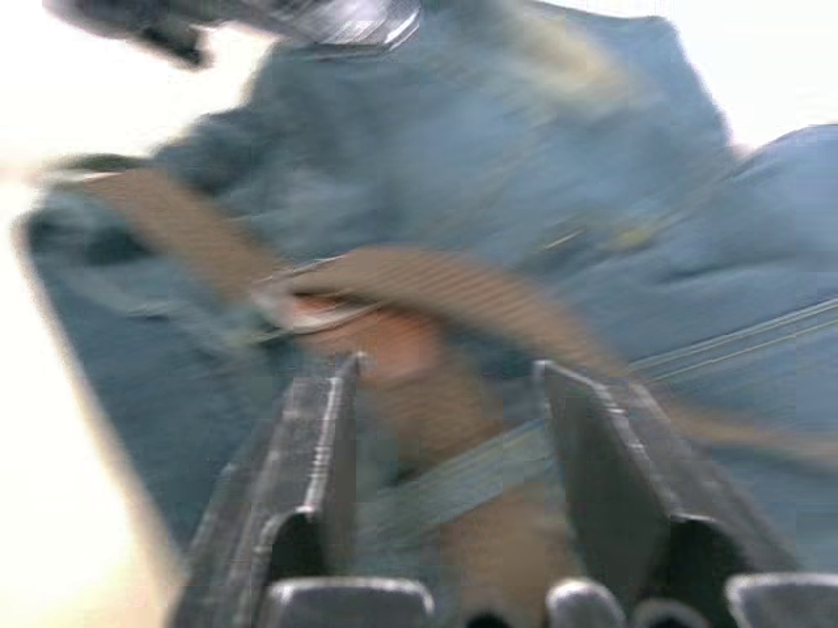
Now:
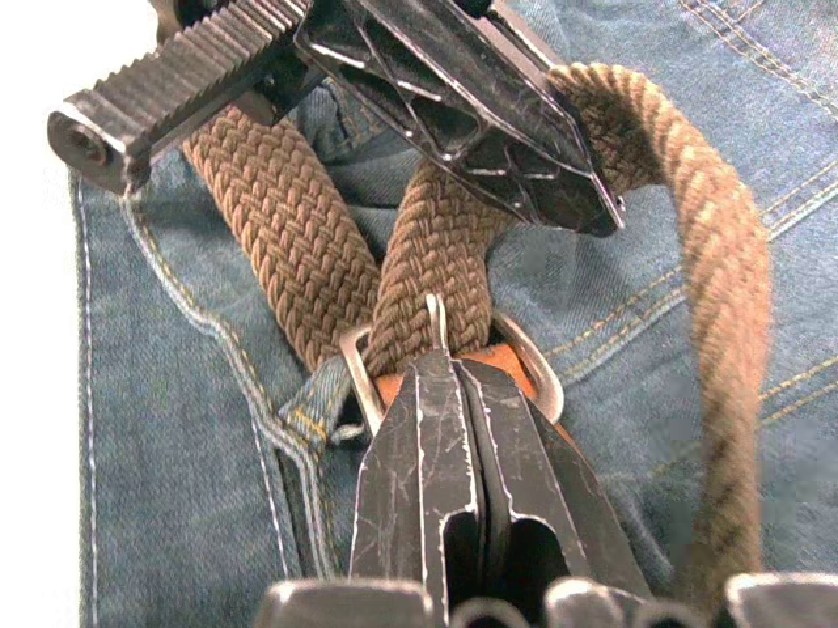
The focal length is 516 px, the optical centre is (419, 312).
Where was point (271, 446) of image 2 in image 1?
[217, 358]
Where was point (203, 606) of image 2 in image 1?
[205, 446]
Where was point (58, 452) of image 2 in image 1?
[71, 406]
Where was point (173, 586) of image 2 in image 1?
[182, 444]
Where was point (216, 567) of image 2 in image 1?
[206, 426]
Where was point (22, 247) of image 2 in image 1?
out of view
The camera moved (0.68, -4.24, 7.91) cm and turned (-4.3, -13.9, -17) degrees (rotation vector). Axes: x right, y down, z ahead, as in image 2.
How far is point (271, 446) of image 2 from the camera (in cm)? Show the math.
Match in image 1: (217, 358)
Lens distortion: small
Corrected for the turn = (217, 358) rotated by (4.3, 13.9, 17) degrees = (351, 278)
Disparity in y = 278 - 446 = -168 px
Pixels from centre = 278 - 312 = -34 px
Depth = (focal length * move down - pixels from centre * move ahead) / disparity = (516 * (-4.24) - (-34) * 7.91) / (-168) = (-2187.84 - (-268.94)) / (-168) = -1918.9 / (-168) = 11.4 cm
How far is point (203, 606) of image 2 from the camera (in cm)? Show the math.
Match in image 1: (205, 446)
Lens distortion: small
Corrected for the turn = (205, 446) rotated by (4.3, 13.9, 17) degrees = (320, 353)
Disparity in y = 353 - 606 = -253 px
Pixels from centre = 353 - 312 = 41 px
Depth = (focal length * move down - pixels from centre * move ahead) / disparity = (516 * (-4.24) - 41 * 7.91) / (-253) = (-2187.84 - 324.31) / (-253) = -2512.15 / (-253) = 9.9 cm
